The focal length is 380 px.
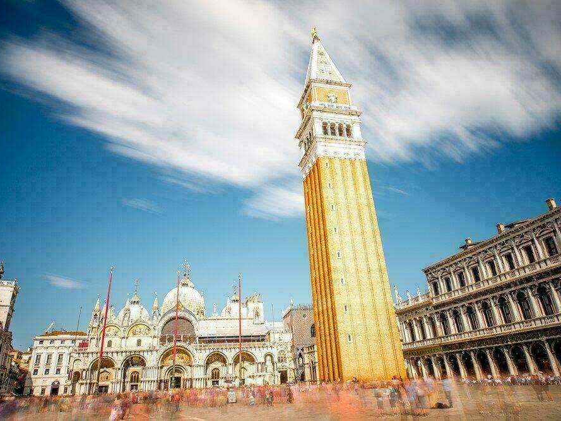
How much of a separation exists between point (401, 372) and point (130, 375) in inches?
1479

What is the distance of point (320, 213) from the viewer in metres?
42.6

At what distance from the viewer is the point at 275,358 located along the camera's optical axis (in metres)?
56.3

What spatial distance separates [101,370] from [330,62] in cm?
5404

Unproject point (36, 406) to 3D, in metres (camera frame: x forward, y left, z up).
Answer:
(28.68, 18.80, -15.10)

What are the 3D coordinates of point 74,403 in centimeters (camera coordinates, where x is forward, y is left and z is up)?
(2802, 1543, -1443)

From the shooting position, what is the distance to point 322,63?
2057 inches

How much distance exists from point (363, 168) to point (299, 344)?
3677 centimetres

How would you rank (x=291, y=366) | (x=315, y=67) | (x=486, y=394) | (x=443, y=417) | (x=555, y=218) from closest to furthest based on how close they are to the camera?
(x=443, y=417)
(x=486, y=394)
(x=555, y=218)
(x=315, y=67)
(x=291, y=366)

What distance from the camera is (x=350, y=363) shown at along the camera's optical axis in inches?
1369

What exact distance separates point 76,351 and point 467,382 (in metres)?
49.8

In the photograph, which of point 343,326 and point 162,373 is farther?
point 162,373

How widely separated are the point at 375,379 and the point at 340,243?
524 inches

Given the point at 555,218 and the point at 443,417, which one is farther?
the point at 555,218

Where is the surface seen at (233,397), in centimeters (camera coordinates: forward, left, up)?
(2717, 341, -1348)

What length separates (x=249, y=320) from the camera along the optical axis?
65200 mm

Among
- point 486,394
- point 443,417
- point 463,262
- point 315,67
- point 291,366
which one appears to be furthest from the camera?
point 291,366

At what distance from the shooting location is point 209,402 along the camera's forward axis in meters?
27.7

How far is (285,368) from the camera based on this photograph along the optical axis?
6436 cm

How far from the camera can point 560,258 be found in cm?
2681

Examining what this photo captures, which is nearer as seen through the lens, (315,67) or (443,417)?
(443,417)

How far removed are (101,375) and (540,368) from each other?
52352mm

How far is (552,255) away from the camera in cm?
2777
